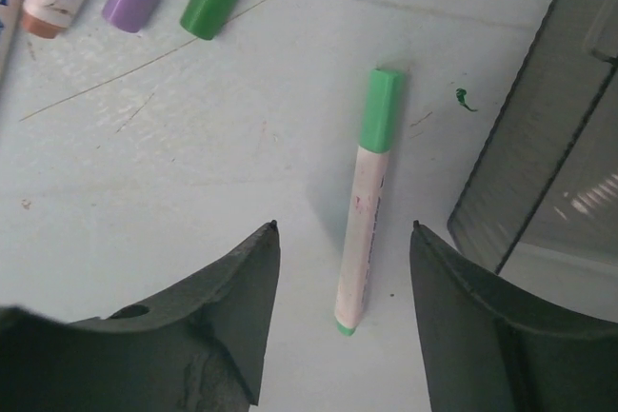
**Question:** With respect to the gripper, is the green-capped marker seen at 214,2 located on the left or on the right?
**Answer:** left

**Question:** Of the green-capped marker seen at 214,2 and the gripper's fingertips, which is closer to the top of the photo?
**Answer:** the green-capped marker seen at 214,2

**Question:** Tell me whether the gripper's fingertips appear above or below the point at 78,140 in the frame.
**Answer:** below

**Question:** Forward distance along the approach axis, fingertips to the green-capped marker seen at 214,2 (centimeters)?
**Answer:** 5.1

